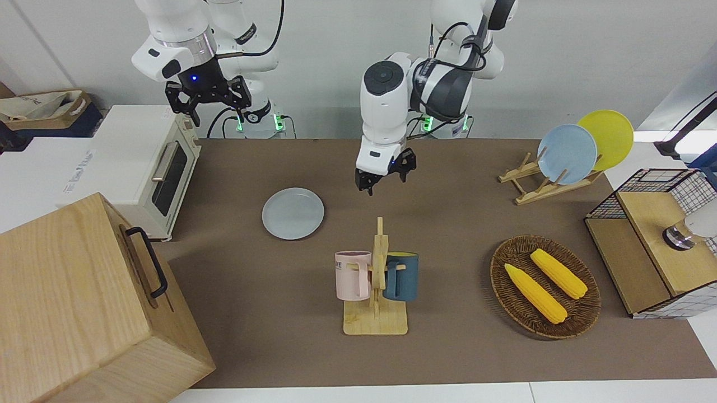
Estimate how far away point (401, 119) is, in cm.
64.1
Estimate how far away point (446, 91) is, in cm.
60.9
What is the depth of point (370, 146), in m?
0.69
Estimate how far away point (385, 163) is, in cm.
68.0
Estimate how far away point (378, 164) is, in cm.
68.1
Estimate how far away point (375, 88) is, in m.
0.58
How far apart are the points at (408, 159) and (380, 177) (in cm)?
8.1
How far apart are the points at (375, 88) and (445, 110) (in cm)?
14.1
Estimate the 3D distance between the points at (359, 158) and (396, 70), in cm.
18.4
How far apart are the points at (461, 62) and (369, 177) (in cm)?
31.9
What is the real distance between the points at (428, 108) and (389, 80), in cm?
10.4
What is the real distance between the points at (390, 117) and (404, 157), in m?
0.20
